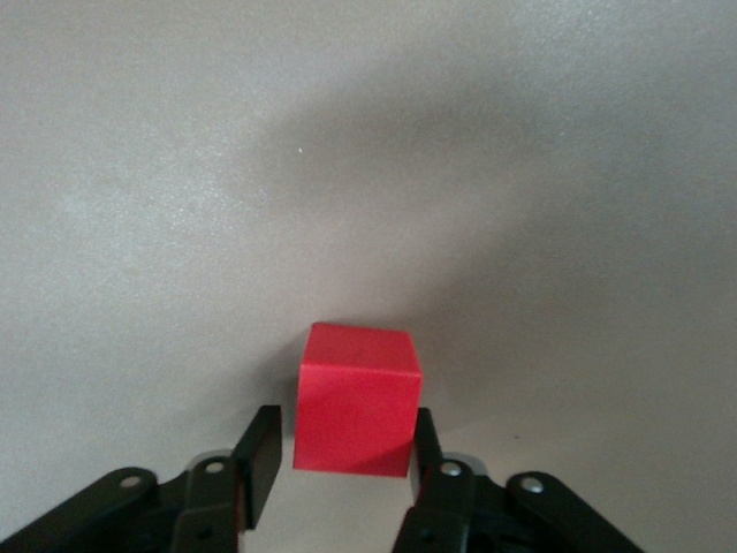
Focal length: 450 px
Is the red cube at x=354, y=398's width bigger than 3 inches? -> Nope.
